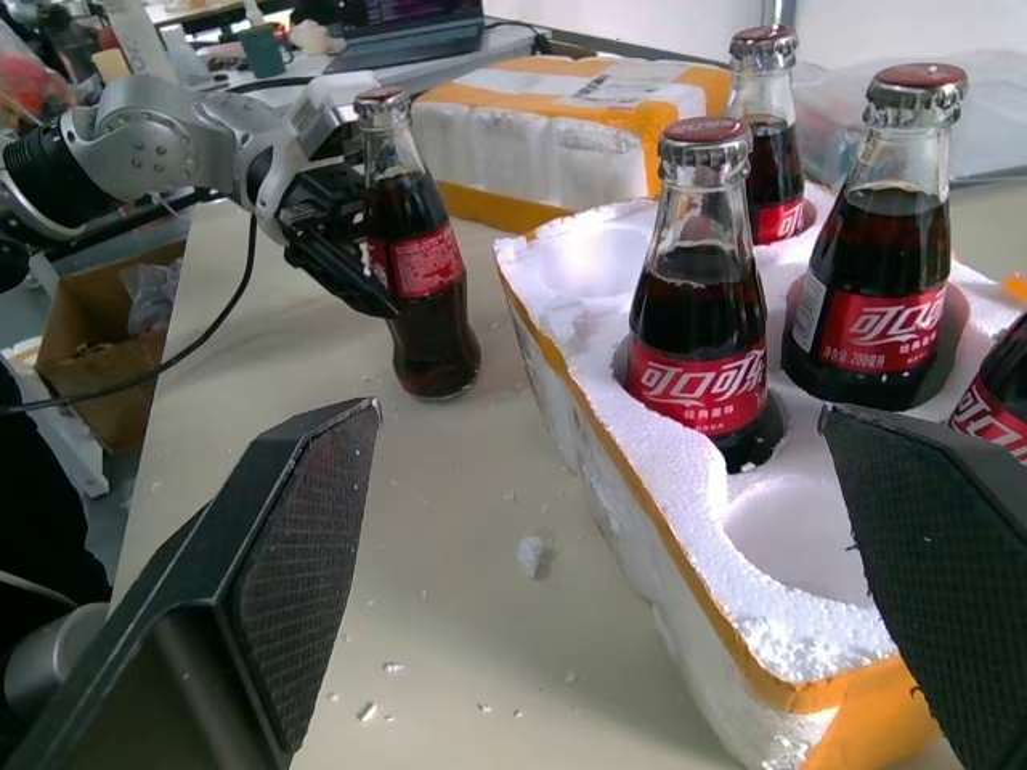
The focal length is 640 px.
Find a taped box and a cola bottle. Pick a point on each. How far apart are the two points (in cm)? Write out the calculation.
Taped box: at (746, 570), depth ≈ 17.0 cm
Cola bottle: at (411, 241), depth ≈ 33.2 cm
Offset across the image ≈ 16.9 cm
Depth offset = 33.2 - 17.0 = 16.2 cm
Total distance = √(offset across the image² + depth offset²) = √(16.9² + 16.2²) = 23.4 cm
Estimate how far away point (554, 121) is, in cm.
47.5
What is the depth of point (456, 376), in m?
0.382
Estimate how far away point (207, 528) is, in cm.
6.3
